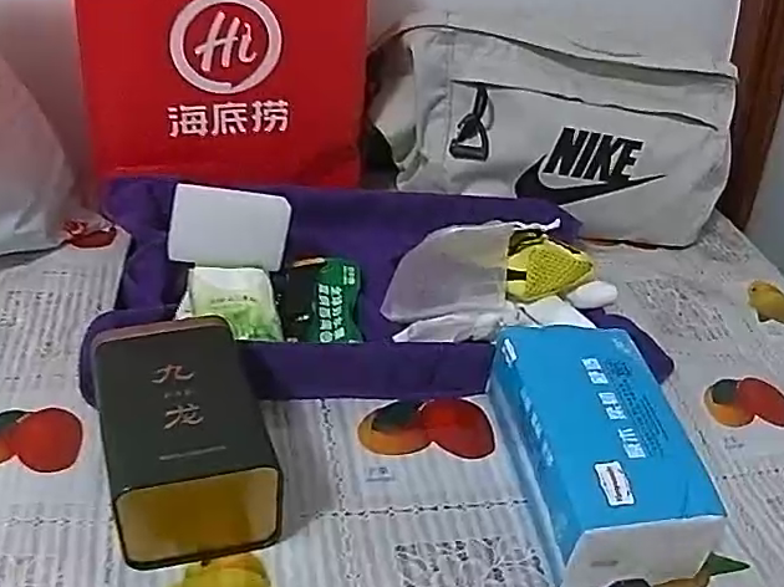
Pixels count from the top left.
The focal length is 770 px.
Input: Would a robot be mistaken if it reported that the grey Nike pouch appears left of the white sponge in the camera image?
Output: Yes.
Input: If the camera pans steadily, which direction, right or left, keeps the red paper bag at [222, 42] in view the longest?
Output: Left.
Input: Suppose the image is cut down the middle and the two halves trade places. Would the white sponge then sit in the right-hand half?
Output: Yes.
